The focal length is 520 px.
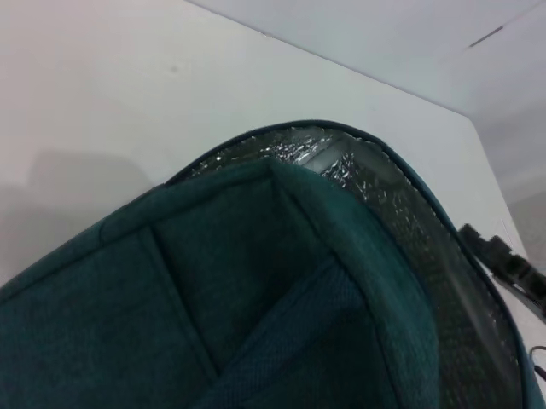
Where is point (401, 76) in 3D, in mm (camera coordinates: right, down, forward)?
(171, -168, 671)

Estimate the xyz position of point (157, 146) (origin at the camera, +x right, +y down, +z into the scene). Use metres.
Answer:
(-0.078, -0.042, 0.368)

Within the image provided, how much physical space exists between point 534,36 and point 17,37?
589 mm

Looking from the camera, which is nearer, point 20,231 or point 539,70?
point 20,231

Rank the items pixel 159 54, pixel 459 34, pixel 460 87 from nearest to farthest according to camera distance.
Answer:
pixel 159 54
pixel 459 34
pixel 460 87

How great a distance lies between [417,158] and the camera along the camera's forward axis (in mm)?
674

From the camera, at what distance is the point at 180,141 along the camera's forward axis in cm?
38.6

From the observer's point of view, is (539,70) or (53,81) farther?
(539,70)

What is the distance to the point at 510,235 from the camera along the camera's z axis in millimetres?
805

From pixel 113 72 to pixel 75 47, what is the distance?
2.8 cm

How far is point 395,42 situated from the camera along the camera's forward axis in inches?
23.26

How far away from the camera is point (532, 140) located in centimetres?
103.7

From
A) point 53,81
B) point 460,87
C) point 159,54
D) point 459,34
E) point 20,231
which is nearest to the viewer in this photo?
point 20,231

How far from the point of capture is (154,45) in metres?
0.407

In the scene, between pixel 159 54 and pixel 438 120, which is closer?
pixel 159 54

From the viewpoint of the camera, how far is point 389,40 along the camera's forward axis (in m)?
0.584

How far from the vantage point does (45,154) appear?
30.5cm

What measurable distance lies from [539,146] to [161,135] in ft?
3.126

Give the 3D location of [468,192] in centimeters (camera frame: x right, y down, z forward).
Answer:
(28.9, -2.1, 75.3)

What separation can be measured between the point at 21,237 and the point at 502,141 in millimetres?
942

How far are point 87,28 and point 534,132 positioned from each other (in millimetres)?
896

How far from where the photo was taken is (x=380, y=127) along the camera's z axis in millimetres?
631

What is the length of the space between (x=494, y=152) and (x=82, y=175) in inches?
37.35
